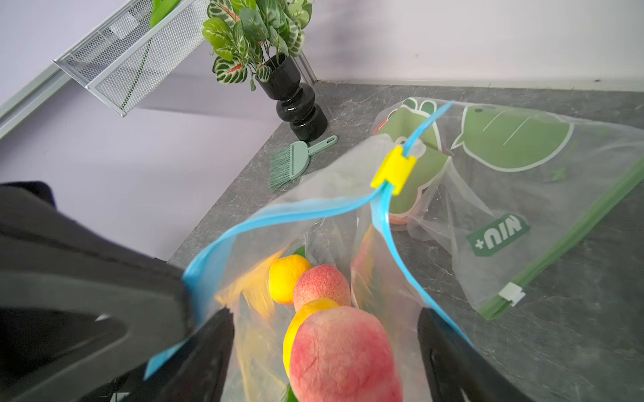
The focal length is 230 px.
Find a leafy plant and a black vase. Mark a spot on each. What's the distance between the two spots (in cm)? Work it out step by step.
Leafy plant: pixel (249, 27), depth: about 38.7 cm
Black vase: pixel (298, 109), depth: about 52.8 cm
Offset in the image plane: about 10.8 cm
Depth offset = 52.8 - 38.7 = 14.1 cm
Distance = sqrt(offset in the image plane^2 + depth offset^2) = sqrt(10.8^2 + 14.1^2) = 17.8 cm
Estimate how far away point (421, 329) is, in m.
0.094
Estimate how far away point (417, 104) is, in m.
0.338
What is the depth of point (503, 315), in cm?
24.5
